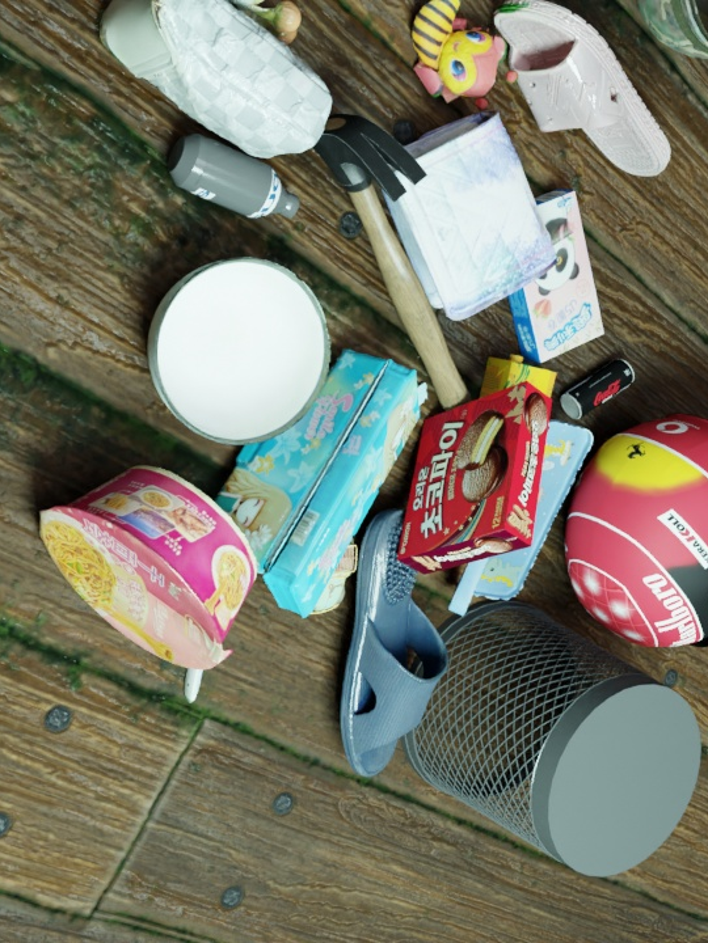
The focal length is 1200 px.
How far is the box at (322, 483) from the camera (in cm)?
106.1
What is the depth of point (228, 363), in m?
0.97
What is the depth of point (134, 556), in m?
0.93
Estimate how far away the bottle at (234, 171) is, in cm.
99.1
